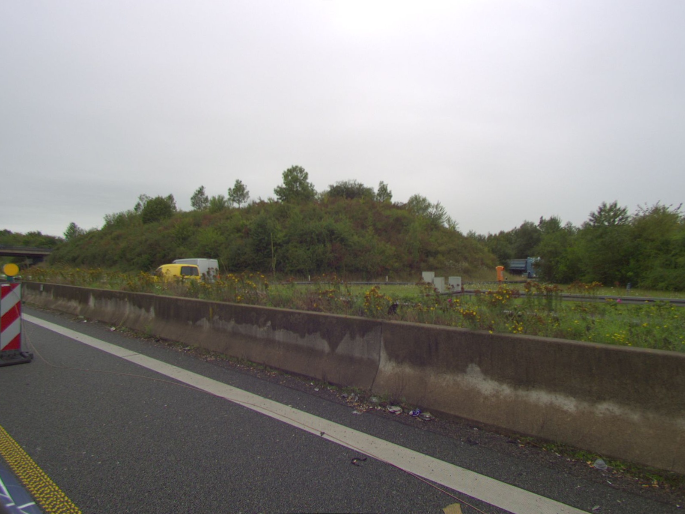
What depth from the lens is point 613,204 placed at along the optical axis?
37862 mm

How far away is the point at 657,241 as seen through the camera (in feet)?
115

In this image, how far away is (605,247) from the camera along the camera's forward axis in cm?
3654

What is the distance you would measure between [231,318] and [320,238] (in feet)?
171

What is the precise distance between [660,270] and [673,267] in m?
1.80

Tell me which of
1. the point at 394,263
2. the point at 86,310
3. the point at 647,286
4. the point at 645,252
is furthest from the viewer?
the point at 394,263

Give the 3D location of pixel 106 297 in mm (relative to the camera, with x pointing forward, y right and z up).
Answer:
(10670, -6003, -1000)

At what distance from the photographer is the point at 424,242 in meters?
66.0

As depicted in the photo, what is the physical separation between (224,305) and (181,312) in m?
1.49

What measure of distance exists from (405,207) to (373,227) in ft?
34.6

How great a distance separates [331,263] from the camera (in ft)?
188

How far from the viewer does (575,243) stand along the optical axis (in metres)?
46.1

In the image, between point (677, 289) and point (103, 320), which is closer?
point (103, 320)

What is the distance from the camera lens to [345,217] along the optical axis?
71.3 meters

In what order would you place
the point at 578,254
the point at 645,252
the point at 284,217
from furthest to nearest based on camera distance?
the point at 284,217 → the point at 578,254 → the point at 645,252

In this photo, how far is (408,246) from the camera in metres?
64.8

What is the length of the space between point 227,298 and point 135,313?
2769 millimetres

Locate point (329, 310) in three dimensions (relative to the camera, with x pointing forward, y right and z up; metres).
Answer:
(6.12, -0.19, -0.74)

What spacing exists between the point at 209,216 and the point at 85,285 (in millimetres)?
63283

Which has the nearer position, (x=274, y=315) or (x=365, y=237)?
(x=274, y=315)

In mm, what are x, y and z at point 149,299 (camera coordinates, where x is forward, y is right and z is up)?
(8979, -4119, -882)

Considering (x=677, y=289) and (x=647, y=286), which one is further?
(x=647, y=286)

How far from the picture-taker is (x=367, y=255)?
59.2 meters
